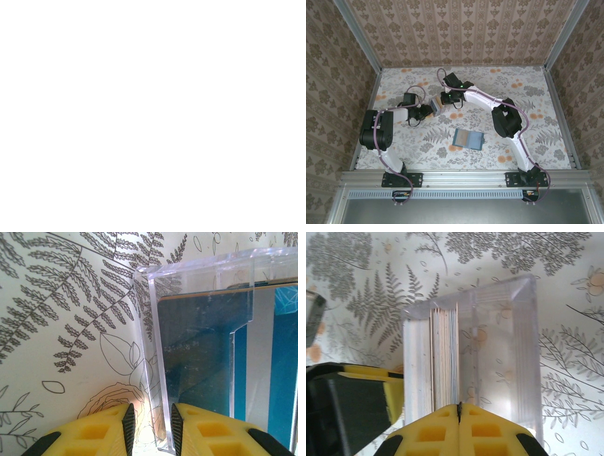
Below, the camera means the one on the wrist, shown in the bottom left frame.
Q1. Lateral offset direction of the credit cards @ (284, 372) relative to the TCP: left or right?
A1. The answer is right.

